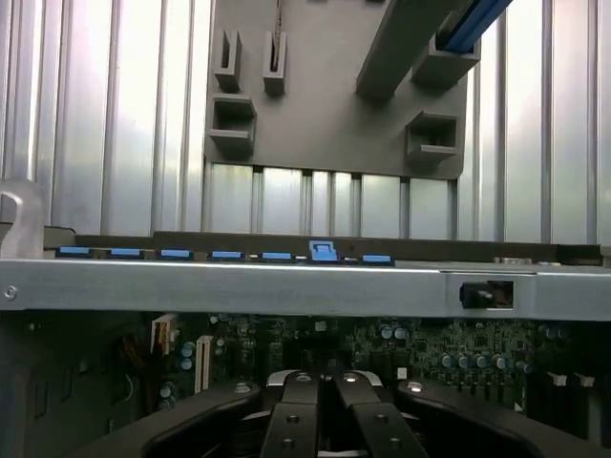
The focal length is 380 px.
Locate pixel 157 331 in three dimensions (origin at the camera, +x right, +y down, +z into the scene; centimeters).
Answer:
(-9.8, 6.5, 25.0)

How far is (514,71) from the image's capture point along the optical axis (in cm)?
31.6

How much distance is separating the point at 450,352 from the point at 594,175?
196 mm

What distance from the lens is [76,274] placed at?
128 mm

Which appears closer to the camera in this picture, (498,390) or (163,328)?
(163,328)

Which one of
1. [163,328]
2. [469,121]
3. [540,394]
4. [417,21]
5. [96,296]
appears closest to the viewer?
[96,296]

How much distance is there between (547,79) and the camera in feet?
1.038

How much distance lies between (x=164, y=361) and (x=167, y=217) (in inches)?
4.33

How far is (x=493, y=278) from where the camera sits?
0.135m

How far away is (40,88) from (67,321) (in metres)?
0.229

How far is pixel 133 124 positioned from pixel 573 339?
38.4cm

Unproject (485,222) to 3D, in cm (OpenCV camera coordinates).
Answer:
(14.9, -0.9, 30.9)

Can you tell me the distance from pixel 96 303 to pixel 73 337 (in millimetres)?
67

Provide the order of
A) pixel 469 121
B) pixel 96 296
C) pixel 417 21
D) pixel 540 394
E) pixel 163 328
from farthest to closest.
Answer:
pixel 469 121 > pixel 540 394 > pixel 163 328 > pixel 417 21 > pixel 96 296

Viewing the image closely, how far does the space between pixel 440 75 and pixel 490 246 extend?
0.458 ft

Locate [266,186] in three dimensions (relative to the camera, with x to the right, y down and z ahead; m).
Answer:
(-0.030, -0.038, 0.305)

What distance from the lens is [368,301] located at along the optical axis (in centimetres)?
13.2

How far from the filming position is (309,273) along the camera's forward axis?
0.431ft

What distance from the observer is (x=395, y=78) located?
0.271 metres

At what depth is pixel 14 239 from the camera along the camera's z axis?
15.5 cm

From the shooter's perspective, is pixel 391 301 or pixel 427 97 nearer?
pixel 391 301

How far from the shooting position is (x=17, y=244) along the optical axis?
15.5 centimetres

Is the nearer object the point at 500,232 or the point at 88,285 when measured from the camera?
the point at 88,285
